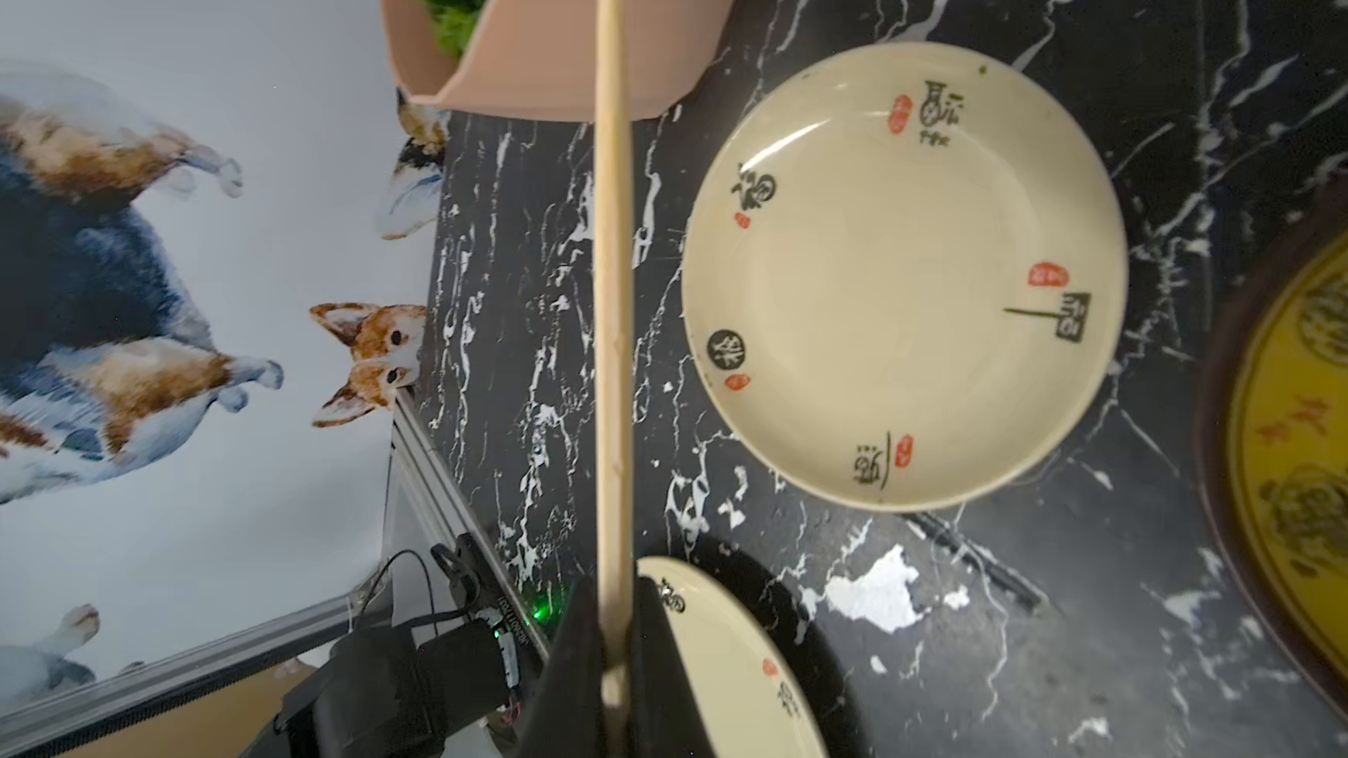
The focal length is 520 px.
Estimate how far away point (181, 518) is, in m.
0.529
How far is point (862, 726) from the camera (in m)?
0.204
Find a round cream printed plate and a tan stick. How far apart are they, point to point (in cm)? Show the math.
Round cream printed plate: at (904, 273), depth ≈ 18.0 cm
Tan stick: at (615, 693), depth ≈ 6.8 cm
Difference in the image plane ≈ 11.4 cm
Depth difference = 18.0 - 6.8 = 11.2 cm
Straight-line distance = sqrt(difference in the image plane^2 + depth difference^2) = sqrt(11.4^2 + 11.2^2) = 16.0 cm
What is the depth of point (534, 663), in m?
0.396
